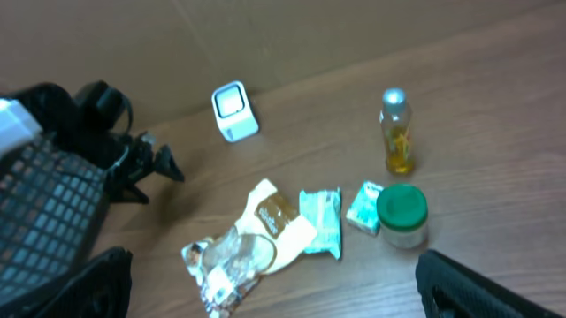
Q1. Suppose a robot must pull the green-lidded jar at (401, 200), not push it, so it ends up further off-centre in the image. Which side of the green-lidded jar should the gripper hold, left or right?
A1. right

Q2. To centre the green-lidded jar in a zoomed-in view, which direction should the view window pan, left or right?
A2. right

